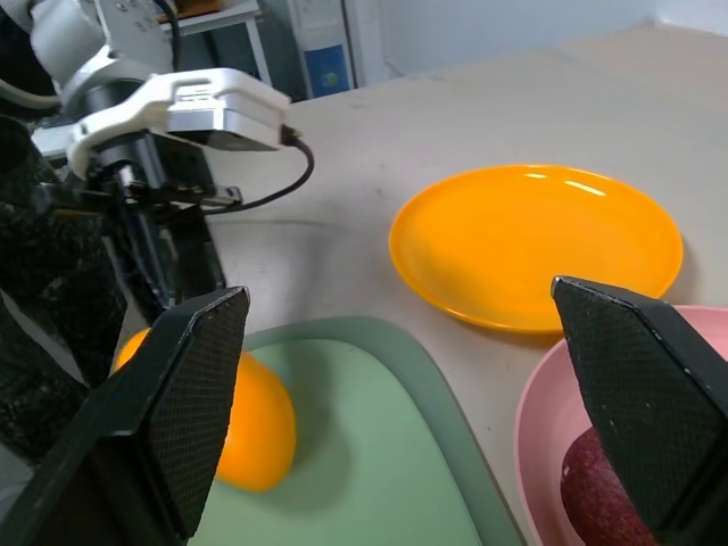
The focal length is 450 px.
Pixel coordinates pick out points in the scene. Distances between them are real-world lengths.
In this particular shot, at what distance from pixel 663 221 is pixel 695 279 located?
0.154 ft

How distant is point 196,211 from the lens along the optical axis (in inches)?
9.51

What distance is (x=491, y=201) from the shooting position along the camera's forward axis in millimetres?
389

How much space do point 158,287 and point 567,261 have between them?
0.27 meters

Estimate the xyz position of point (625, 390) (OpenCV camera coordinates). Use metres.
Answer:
(0.045, 0.020, 0.075)

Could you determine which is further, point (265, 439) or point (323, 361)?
point (323, 361)

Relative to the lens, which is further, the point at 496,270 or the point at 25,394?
the point at 25,394

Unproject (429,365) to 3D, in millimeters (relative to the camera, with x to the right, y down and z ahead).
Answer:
(41, 54, 260)

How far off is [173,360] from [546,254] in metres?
0.31

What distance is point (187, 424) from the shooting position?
6.8cm

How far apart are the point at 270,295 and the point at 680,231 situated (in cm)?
31.0

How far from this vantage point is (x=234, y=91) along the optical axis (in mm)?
194

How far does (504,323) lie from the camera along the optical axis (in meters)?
0.26

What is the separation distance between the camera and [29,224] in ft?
2.36

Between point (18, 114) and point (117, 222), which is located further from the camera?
point (18, 114)

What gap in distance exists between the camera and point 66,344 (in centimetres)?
87.2

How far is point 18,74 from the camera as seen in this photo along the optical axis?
293 millimetres

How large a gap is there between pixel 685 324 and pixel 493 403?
0.601ft

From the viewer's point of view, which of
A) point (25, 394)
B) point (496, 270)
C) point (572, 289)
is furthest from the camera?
point (25, 394)

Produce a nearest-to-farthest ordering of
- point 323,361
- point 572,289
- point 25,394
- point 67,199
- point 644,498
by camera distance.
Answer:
point 644,498 → point 572,289 → point 67,199 → point 323,361 → point 25,394

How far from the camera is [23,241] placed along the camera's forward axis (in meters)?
0.72

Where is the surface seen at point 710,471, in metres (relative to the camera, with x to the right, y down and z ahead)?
(0.046, 0.026, 0.058)

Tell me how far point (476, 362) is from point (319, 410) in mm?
95
